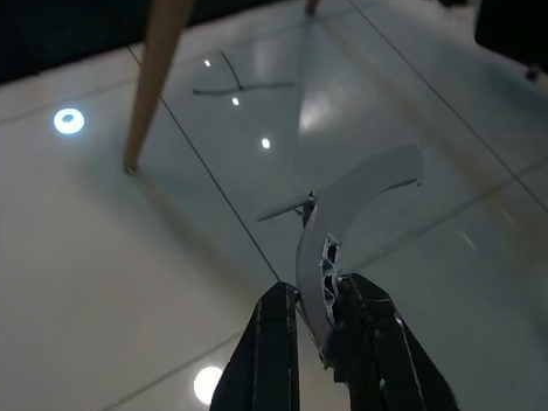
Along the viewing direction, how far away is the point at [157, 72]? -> 67.5 cm from the camera.
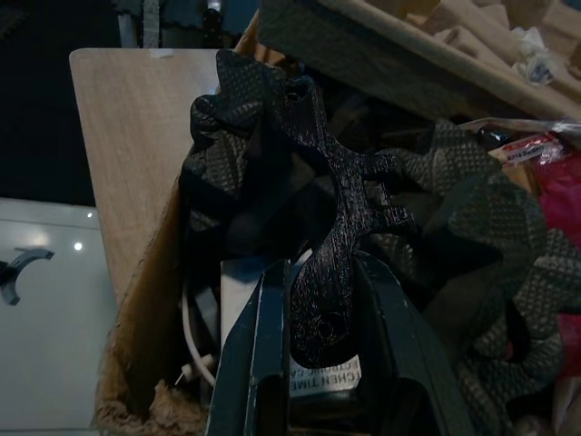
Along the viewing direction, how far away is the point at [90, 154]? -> 45.5 cm from the camera.
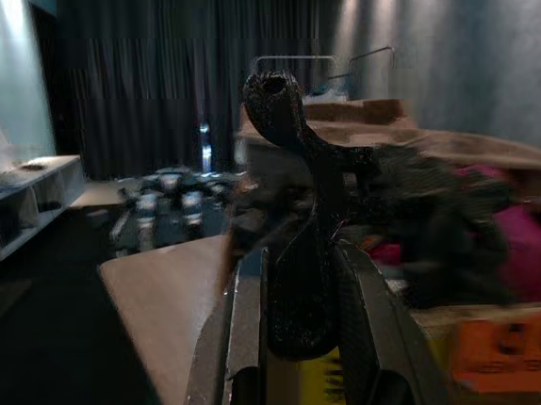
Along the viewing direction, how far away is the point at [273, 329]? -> 9.1 cm from the camera.
